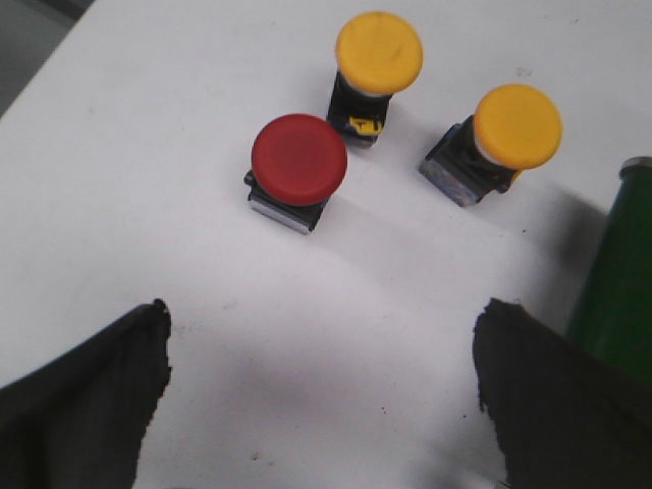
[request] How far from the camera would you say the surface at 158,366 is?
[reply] 11.6 centimetres
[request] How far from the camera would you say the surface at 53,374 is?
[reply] 8.3 centimetres
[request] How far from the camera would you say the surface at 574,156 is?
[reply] 29.4 centimetres
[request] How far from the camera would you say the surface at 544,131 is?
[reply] 21.1 centimetres
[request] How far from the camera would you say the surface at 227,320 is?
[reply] 25.1 centimetres
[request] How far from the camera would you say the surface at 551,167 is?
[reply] 29.1 centimetres
